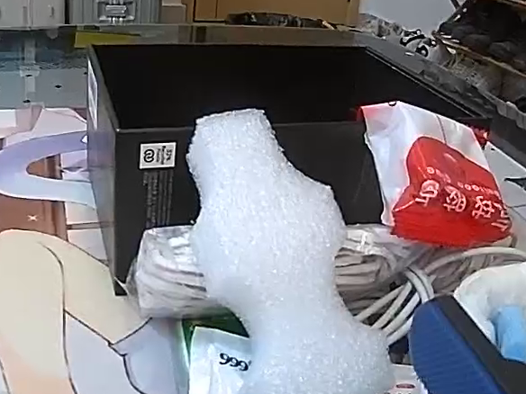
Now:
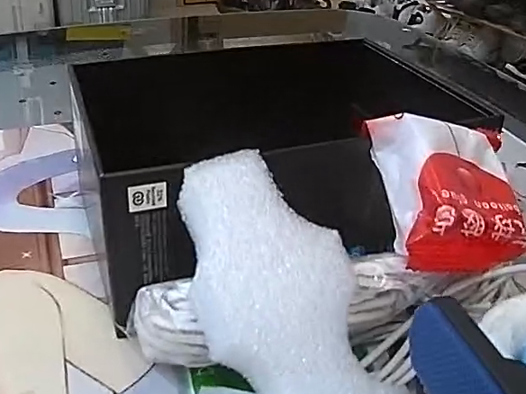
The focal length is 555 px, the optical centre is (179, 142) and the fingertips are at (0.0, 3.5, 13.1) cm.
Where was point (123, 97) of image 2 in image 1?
[139, 72]
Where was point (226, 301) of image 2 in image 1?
[226, 236]
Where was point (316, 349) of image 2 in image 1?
[305, 286]
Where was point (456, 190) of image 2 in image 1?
[440, 169]
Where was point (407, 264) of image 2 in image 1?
[392, 231]
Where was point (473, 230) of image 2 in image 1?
[454, 205]
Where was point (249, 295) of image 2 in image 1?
[246, 232]
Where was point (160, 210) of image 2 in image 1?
[168, 170]
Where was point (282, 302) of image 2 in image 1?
[276, 241]
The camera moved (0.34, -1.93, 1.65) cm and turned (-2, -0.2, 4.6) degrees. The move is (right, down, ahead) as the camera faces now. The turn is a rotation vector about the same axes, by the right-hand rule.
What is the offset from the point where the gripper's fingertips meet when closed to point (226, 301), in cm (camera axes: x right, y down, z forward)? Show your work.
In image 1: (226, 236)
Lens distortion: small
Corrected for the turn = (226, 236) rotated by (2, 0.2, -4.6) degrees = (234, 212)
Shift in y = 212 − 301 = -89 px
Pixels from centre = 212 − 142 = 70 px
Depth = (focal length × move down − pixels from centre × move ahead) ÷ shift = (555 × (-1.93) − 70 × 1.65) ÷ (-89) = (-1071.15 − 115.5) ÷ (-89) = -1186.65 ÷ (-89) = 13.3 cm
Right of the camera ≈ 1.2 cm
Down from the camera ≈ 4.0 cm
Offset = (right, down, depth) − fingertips = (1.2, 4.0, 13.3) − (0.0, 3.5, 13.1) = (1.2, 0.5, 0.2) cm
If I closed now, would that point be between the fingertips? yes
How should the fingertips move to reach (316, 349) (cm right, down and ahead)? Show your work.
In image 1: (305, 286)
Lens distortion: too large to triangulate
Depth ≈ 12.2 cm
Right of the camera ≈ 3.2 cm
Down from the camera ≈ 4.9 cm
Offset = (right, down, depth) − fingertips = (3.2, 4.9, 12.2) − (0.0, 3.5, 13.1) = (3.2, 1.4, -0.9) cm
If I closed now, would that point be between the fingertips? maybe
